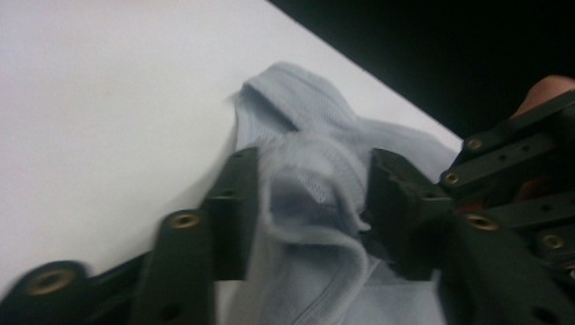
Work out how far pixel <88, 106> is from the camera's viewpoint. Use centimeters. 21.3 centimeters
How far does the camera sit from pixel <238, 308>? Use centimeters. 16.5 centimeters
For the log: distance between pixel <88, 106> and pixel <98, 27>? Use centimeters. 10.7 centimeters
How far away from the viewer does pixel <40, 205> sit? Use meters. 0.161 meters
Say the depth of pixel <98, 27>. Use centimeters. 27.1 centimeters
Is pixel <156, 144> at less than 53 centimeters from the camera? yes
